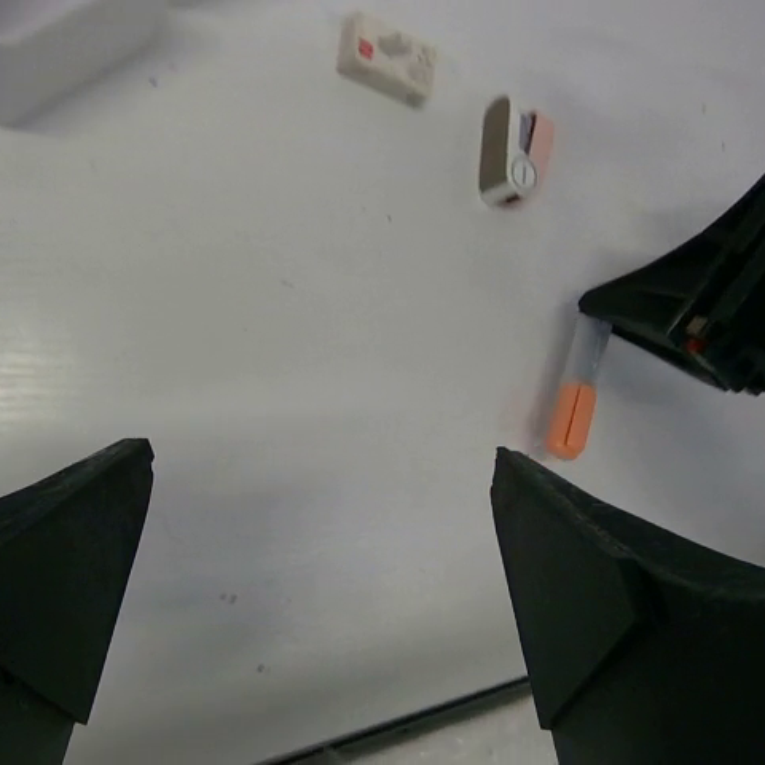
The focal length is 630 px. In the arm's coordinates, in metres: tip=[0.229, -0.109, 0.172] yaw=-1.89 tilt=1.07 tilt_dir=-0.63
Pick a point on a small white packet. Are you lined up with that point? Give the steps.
Small white packet: at (386, 54)
Where the gripper would land if lowered vertically: (165, 455)
Gap right in the image ≈ 0.108 m
Gap up in the image ≈ 0.221 m
Image right, in the arm's axes = (cos(yaw), sin(yaw)) = (cos(-1.89), sin(-1.89)) = (-0.314, -0.949)
Image up, in the arm's axes = (-sin(yaw), cos(yaw)) = (0.949, -0.314)
Move = gap right · image right + gap up · image up = 0.108 · (-0.314, -0.949) + 0.221 · (0.949, -0.314) = (0.176, -0.172) m
Goal = tip + move = (0.229, -0.109) + (0.176, -0.172) = (0.405, -0.281) m
Length of the move = √(0.176² + (-0.172)²) = 0.246 m
Lined up (within 0.02 m)? 0.246 ≥ 0.02, so no
